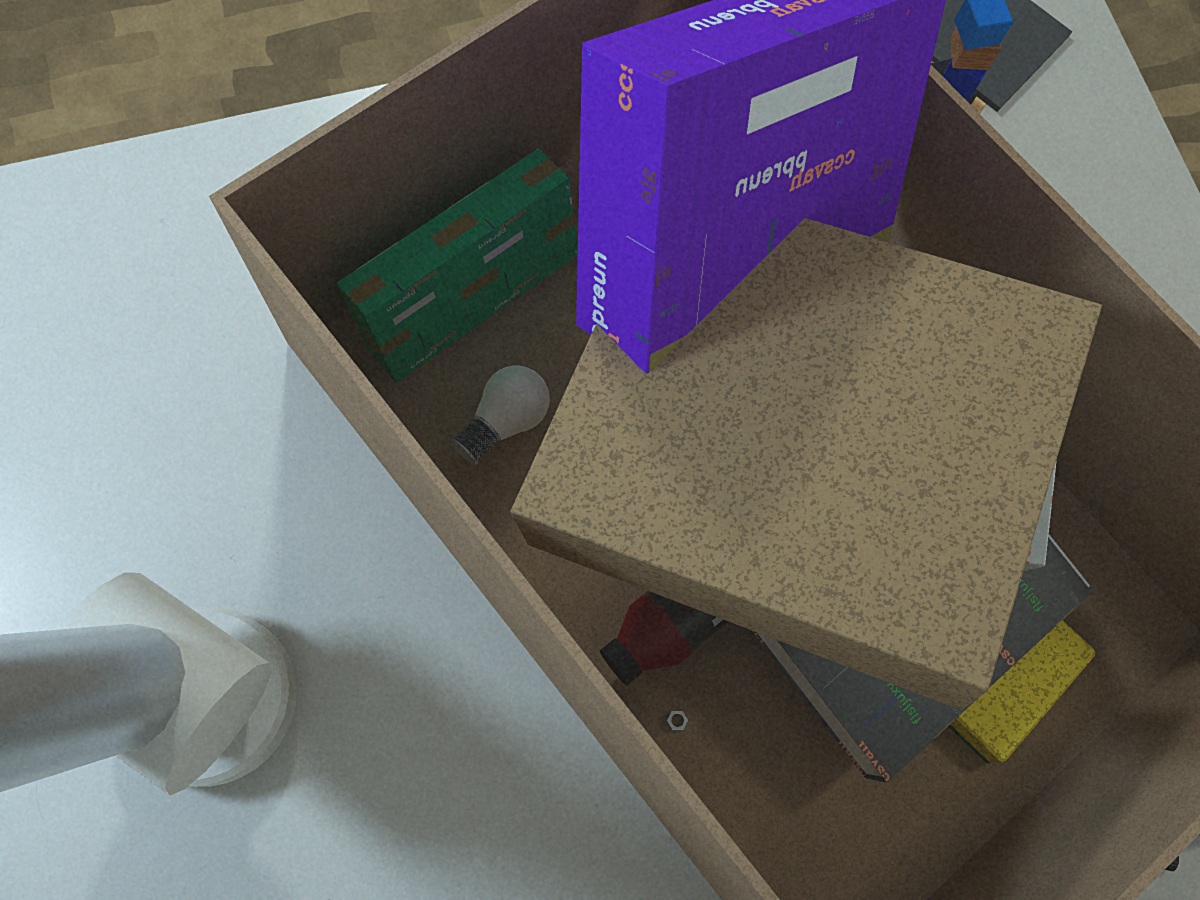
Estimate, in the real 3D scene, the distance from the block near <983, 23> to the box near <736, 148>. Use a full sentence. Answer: The Euclidean distance from the block near <983, 23> to the box near <736, 148> measures 35.5cm.
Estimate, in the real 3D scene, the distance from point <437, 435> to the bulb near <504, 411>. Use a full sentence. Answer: The Euclidean distance from point <437, 435> to the bulb near <504, 411> measures 6.6cm.
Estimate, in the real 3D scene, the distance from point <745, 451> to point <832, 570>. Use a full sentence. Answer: The Euclidean distance from point <745, 451> to point <832, 570> measures 7.8cm.
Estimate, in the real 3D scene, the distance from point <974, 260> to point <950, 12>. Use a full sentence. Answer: The Euclidean distance from point <974, 260> to point <950, 12> measures 31.9cm.
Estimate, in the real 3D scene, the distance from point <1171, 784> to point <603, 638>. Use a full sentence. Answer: The Euclidean distance from point <1171, 784> to point <603, 638> measures 36.3cm.
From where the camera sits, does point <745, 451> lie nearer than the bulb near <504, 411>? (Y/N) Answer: Y
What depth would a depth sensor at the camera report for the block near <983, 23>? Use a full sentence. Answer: Seen from the camera, the block near <983, 23> lies at a depth of 81.3cm.
